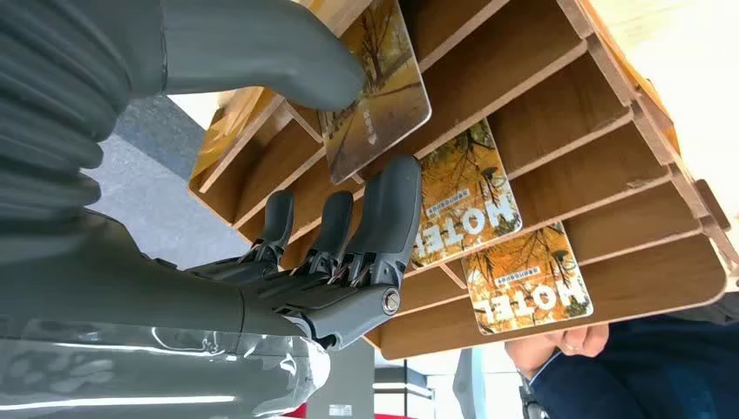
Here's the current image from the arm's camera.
Of the spot at pixel (727, 304) and the spot at pixel (453, 205), the lower depth value goes to the spot at pixel (453, 205).
The z-distance from the camera to the spot at pixel (602, 90) is twelve centimetres.
Measured from the camera, the spot at pixel (526, 267) is seventeen centimetres away.
Between the spot at pixel (532, 72) and the spot at pixel (498, 211), the object deeper in the scene is the spot at pixel (498, 211).
